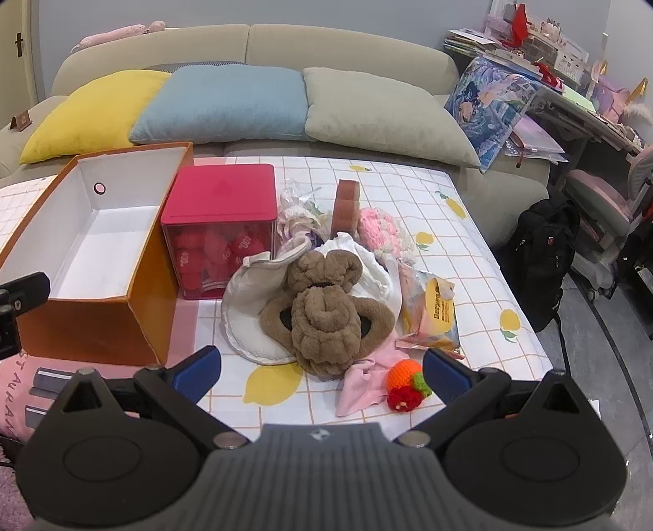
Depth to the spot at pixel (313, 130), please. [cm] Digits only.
65.2
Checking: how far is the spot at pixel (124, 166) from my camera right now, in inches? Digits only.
16.0
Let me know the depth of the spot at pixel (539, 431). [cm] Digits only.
5.0
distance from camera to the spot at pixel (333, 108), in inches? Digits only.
26.1
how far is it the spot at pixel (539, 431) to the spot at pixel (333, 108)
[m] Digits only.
0.732
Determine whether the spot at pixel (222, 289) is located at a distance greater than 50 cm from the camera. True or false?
False
